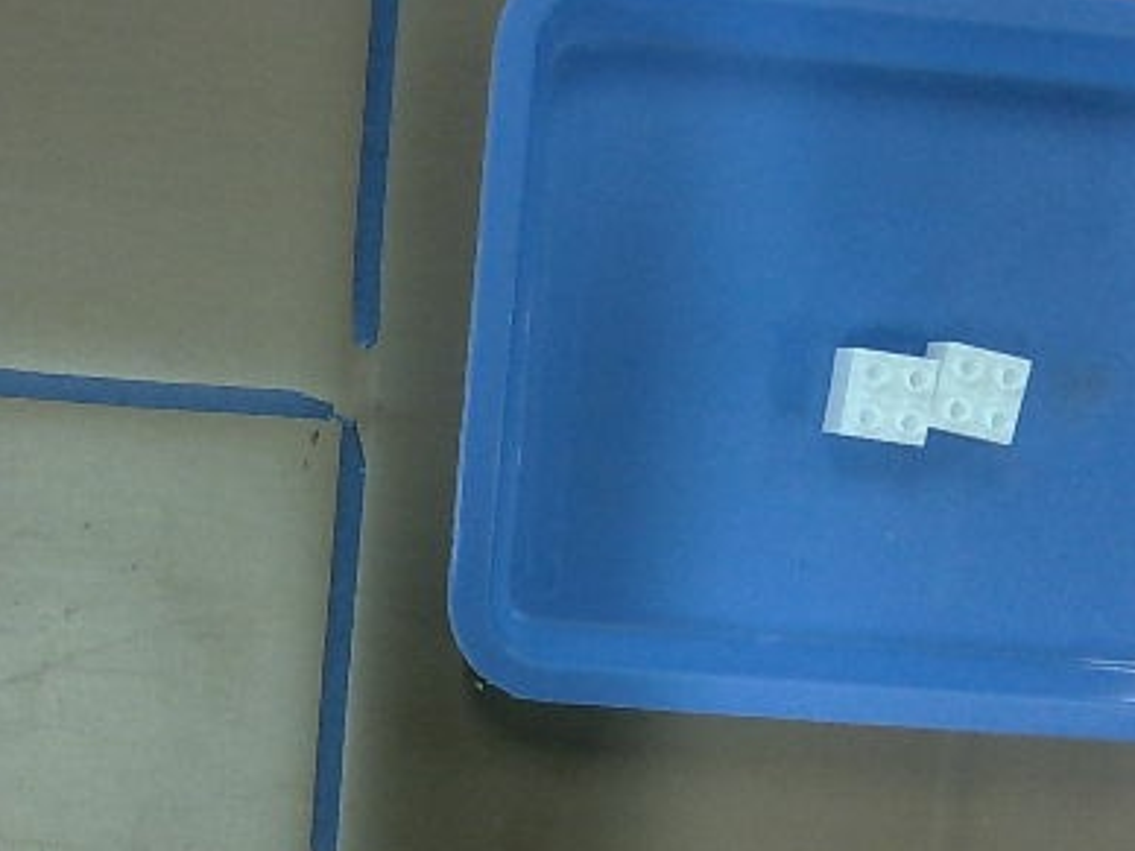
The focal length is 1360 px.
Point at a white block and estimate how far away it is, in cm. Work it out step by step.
Location: (876, 390)
Opposite edges: (831, 388), (932, 404)
Size in the image = sqrt((932 - 831)**2 + (404 - 388)**2) = 102 px
Actual size ~ 3.7 cm
Depth = focal length * actual size / size in the image = 1360 * 3.7 / 102 = 49.3 cm
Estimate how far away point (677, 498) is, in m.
0.52
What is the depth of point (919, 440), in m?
0.50
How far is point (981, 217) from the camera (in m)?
0.51
